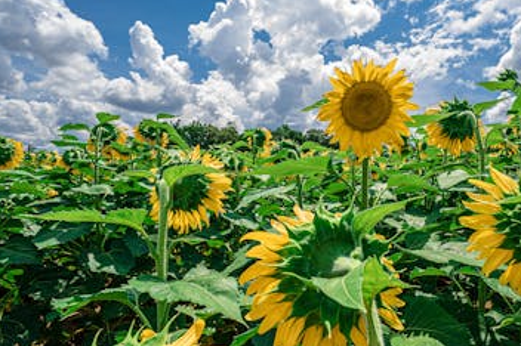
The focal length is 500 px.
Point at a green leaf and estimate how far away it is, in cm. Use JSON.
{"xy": [98, 218], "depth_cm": 94.5}
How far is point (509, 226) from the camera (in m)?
0.875
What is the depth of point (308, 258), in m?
0.656
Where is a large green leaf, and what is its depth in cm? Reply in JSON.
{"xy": [196, 290], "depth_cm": 86.7}
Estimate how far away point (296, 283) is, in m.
0.662
